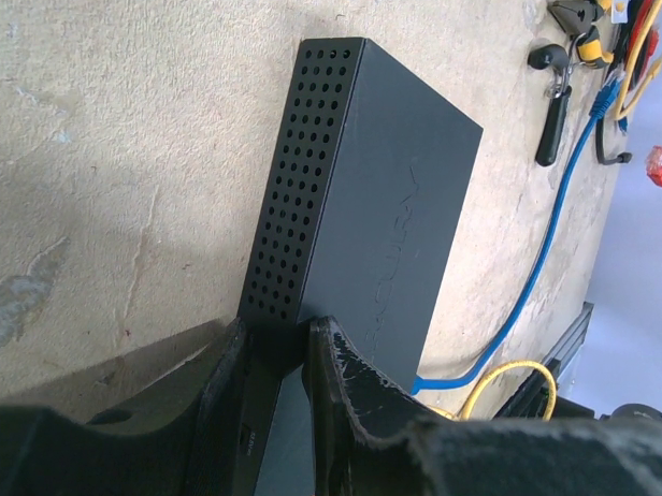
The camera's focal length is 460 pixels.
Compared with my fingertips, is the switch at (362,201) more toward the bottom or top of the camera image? top
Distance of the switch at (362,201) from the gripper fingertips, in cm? 5
